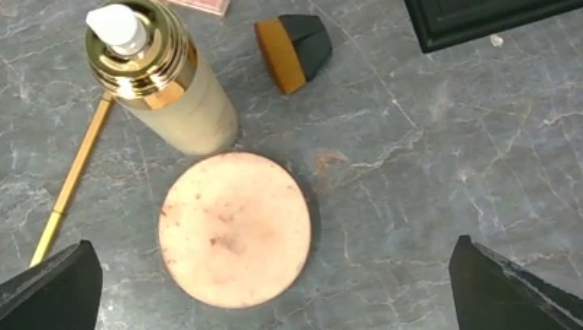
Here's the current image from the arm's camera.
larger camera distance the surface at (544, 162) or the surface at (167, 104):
The surface at (544, 162)
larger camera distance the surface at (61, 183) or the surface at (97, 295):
The surface at (61, 183)
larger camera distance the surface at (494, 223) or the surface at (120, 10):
The surface at (494, 223)
